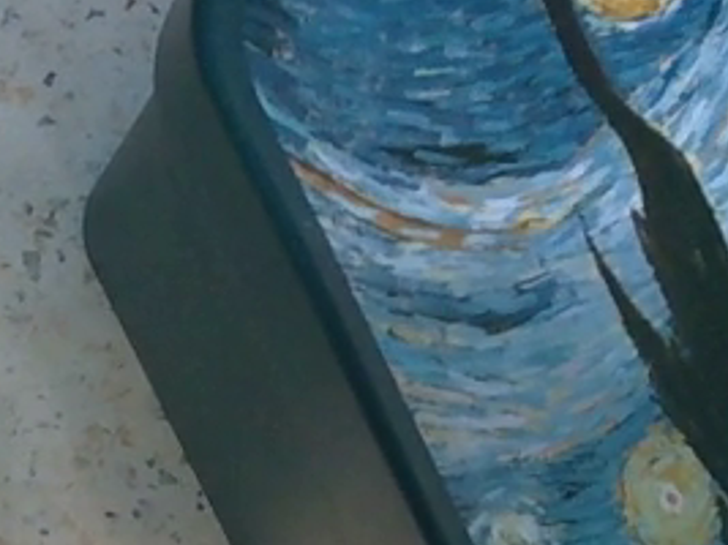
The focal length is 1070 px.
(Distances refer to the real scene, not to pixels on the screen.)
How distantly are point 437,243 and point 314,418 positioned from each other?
0.020 meters

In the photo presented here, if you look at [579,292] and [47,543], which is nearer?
[579,292]

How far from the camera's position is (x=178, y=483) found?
0.492ft

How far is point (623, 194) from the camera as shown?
0.098 m

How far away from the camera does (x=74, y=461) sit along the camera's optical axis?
0.474 feet

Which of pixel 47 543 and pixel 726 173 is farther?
pixel 47 543

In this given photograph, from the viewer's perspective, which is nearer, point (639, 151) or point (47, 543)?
point (639, 151)

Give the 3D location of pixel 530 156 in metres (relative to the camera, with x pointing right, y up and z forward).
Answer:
(0.014, 0.010, 0.095)

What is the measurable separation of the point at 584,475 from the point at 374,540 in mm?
20

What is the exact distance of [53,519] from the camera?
0.142 m

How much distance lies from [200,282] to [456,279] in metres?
0.031

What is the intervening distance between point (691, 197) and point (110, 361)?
3.29 inches

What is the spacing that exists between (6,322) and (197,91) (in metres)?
0.070

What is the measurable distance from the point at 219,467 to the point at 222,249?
1.81 inches

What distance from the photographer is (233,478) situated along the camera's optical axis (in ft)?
0.431

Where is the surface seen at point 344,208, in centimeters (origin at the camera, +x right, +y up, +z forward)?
(-0.2, 0.5, 8.8)

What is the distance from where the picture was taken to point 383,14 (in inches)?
3.61

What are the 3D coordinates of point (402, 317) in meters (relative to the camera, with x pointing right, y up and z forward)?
(0.003, -0.004, 0.088)

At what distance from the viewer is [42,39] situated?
0.507 feet

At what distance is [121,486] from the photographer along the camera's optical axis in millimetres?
146

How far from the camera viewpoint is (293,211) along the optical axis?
3.40 inches
